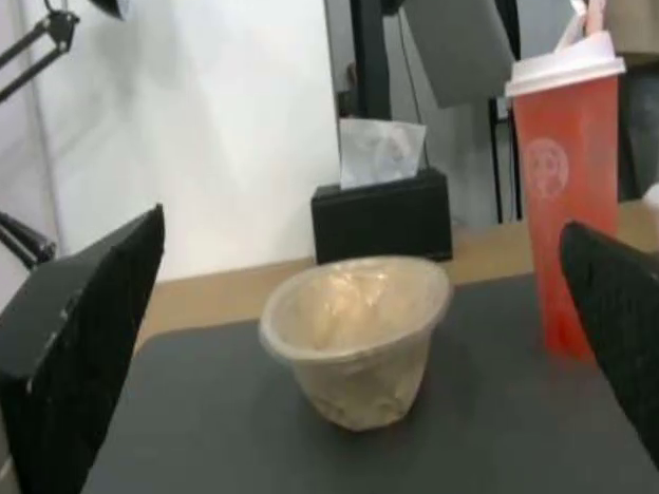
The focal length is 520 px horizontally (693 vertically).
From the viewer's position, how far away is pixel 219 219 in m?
0.920

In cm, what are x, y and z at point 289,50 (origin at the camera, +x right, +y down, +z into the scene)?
(-6.8, -25.5, 87.7)

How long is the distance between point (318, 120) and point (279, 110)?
0.069 meters

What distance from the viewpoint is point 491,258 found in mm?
719

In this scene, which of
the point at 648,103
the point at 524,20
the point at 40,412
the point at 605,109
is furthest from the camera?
the point at 524,20

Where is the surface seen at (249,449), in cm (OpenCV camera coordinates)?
(-6.2, 11.7, 39.7)

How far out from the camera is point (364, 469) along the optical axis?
0.354m

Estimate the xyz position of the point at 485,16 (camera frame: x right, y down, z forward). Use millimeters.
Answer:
(529, -591, 1744)

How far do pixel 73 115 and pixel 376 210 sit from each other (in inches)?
22.46

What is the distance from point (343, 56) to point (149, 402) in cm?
258.6

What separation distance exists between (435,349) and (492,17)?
1471mm

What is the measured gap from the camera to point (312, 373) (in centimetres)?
34.8

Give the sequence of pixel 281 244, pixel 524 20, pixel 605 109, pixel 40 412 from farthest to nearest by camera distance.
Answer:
pixel 524 20 → pixel 281 244 → pixel 605 109 → pixel 40 412

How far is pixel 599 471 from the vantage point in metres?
0.314

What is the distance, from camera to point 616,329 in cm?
10.6

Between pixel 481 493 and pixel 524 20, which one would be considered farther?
pixel 524 20

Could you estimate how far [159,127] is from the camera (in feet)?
2.963

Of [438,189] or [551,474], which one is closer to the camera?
[551,474]

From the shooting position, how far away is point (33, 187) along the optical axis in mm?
893

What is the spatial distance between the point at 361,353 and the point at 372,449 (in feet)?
0.255

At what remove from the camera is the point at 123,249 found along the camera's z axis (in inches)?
4.15

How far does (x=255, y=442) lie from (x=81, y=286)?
0.332 metres

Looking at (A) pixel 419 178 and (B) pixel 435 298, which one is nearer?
(B) pixel 435 298
